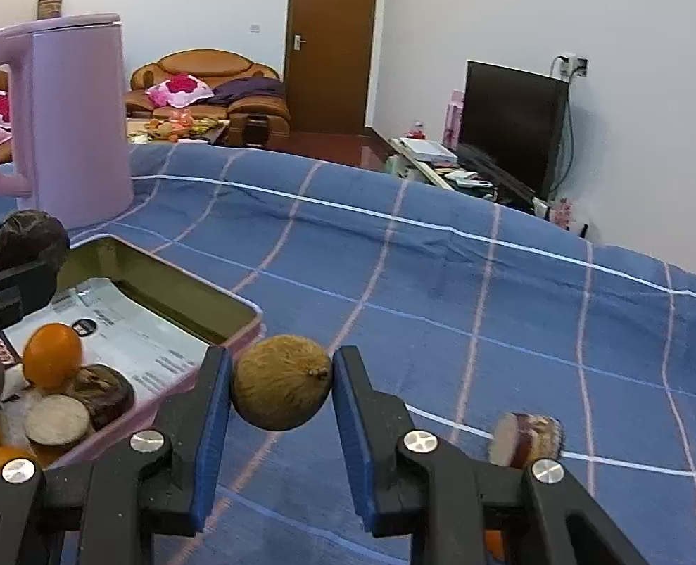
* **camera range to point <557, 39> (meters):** 1.4
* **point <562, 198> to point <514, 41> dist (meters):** 0.8
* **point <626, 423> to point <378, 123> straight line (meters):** 4.2
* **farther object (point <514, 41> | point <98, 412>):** point <514, 41>
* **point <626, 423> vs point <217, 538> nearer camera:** point <217, 538>
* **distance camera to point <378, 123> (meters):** 4.1
